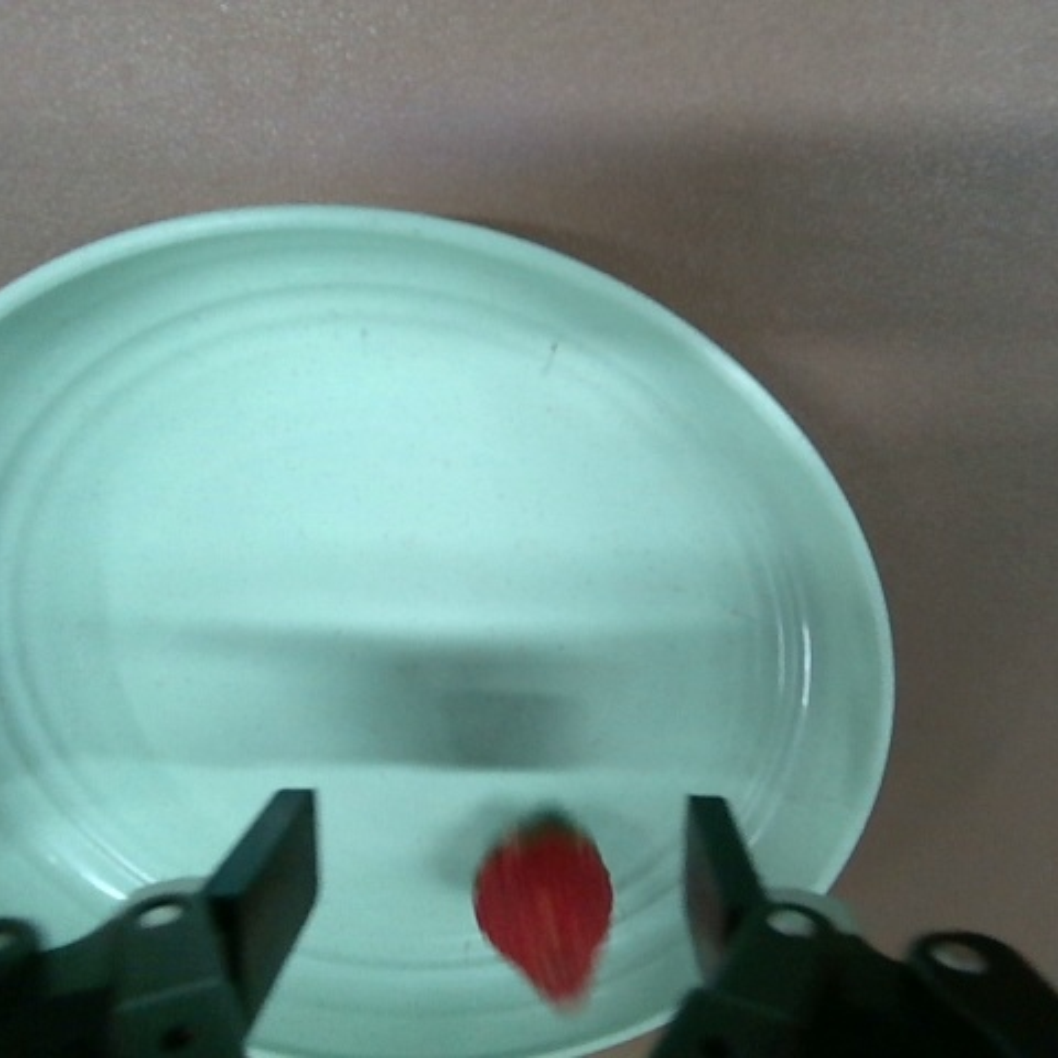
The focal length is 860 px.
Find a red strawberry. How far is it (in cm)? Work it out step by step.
Position in the image: (543, 898)
Endpoints: (495, 846), (600, 950)
Apparent span = sqrt((600 - 495)^2 + (950 - 846)^2) = 148 px
Real span: about 3.3 cm
Distance from the camera = focal length * real span / apparent span = 860 * 3.3 / 148 = 19.2 cm
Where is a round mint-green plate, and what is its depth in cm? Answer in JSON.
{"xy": [378, 508], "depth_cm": 16.6}
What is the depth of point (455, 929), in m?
0.213
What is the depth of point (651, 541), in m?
0.169
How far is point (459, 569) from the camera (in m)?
0.172
